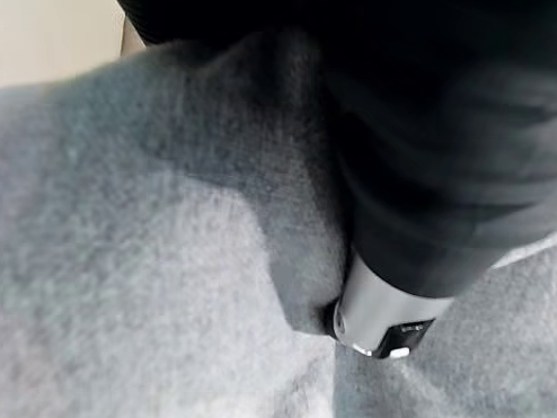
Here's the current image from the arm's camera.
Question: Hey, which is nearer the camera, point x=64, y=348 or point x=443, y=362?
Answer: point x=64, y=348

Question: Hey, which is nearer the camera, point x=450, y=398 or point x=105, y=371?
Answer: point x=105, y=371

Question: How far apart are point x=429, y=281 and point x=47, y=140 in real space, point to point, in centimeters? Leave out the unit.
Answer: 8.1

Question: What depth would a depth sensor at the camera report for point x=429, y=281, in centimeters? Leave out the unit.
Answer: 6.8

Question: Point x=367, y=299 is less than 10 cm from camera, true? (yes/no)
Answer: yes

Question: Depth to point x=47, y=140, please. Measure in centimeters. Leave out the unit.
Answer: 7.5

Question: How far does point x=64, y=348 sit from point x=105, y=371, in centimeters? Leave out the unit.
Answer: 0.8

